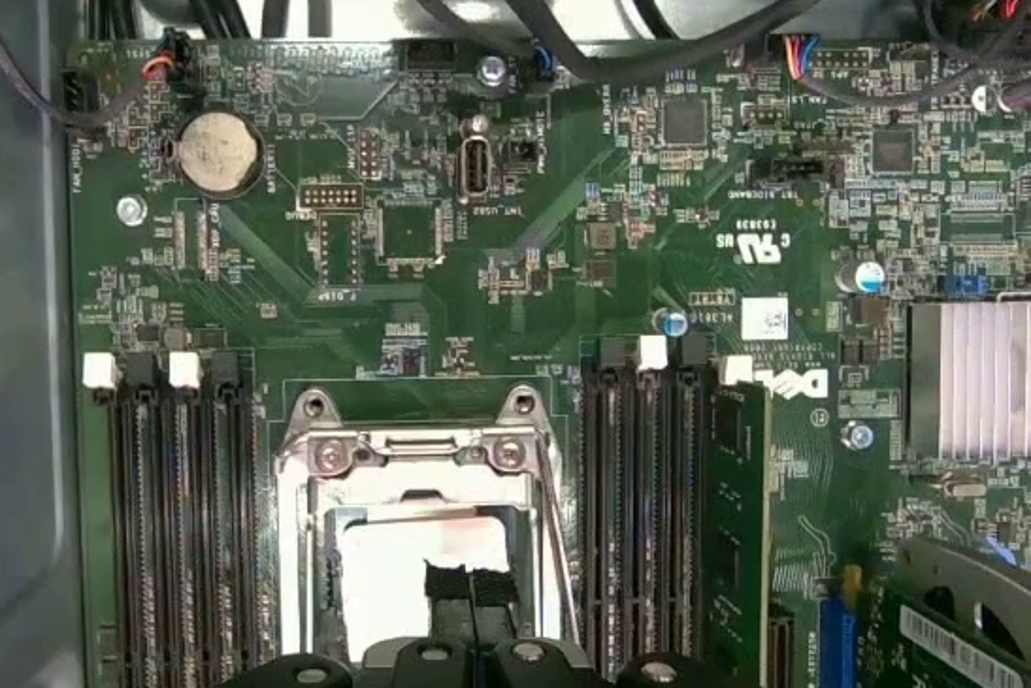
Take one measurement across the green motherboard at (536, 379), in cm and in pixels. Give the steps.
Physical span ≈ 22.0 cm
Edge pixels: (85, 390), (908, 371)
Apparent span = √((908 - 85)² + (390 - 371)²) = 823 px
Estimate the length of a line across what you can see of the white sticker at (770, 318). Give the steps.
Physical span ≈ 1.3 cm
Edge pixels: (741, 318), (788, 318)
Apparent span = 788 - 741 = 47 px
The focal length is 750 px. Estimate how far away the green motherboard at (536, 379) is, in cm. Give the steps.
Depth = focal length · physical span / apparent span = 750 · 22.0 / 823 = 20.0 cm
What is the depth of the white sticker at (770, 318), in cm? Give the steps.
Depth = focal length · physical span / apparent span = 750 · 1.3 / 47 = 20.7 cm
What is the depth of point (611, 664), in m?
0.205
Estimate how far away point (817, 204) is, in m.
0.204
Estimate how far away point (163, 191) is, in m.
0.196
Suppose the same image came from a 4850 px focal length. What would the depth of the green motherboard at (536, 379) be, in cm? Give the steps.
Depth = focal length · physical span / apparent span = 4850 · 22.0 / 823 = 129.6 cm
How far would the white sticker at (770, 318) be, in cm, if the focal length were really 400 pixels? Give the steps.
Depth = focal length · physical span / apparent span = 400 · 1.3 / 47 = 11.1 cm
